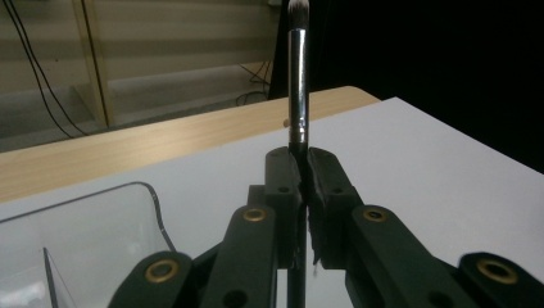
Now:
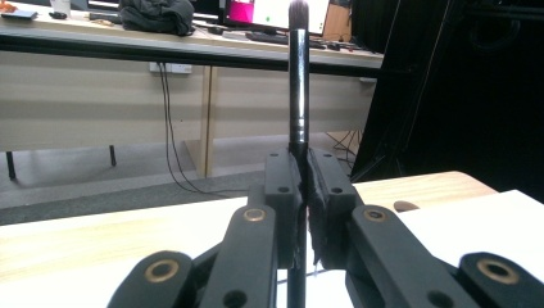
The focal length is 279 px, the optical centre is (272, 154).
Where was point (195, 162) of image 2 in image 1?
[92, 110]
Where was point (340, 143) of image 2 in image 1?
[256, 75]
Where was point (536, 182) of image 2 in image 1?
[421, 94]
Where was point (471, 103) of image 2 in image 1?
[371, 22]
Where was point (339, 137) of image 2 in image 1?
[254, 70]
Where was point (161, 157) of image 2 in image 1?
[43, 109]
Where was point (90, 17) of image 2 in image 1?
out of view
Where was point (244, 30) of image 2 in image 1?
out of view
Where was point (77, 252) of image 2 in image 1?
out of view
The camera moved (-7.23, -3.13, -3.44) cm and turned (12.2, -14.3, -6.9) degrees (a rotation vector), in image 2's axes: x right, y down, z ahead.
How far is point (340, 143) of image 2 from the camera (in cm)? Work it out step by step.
Same point in image 1: (256, 75)
Lens distortion: small
With the camera's turn undone = (256, 75) rotated by (-12.2, 14.3, 6.9) degrees = (332, 138)
Shift in x = 332 - 340 = -8 px, too small to triangulate
Depth: about 217.9 cm
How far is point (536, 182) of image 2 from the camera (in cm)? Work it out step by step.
Same point in image 1: (421, 94)
Lens distortion: small
With the camera's turn undone = (421, 94) rotated by (-12.2, 14.3, 6.9) degrees = (527, 175)
Shift in x = 527 - 536 = -9 px, too small to triangulate
Depth: about 104.4 cm
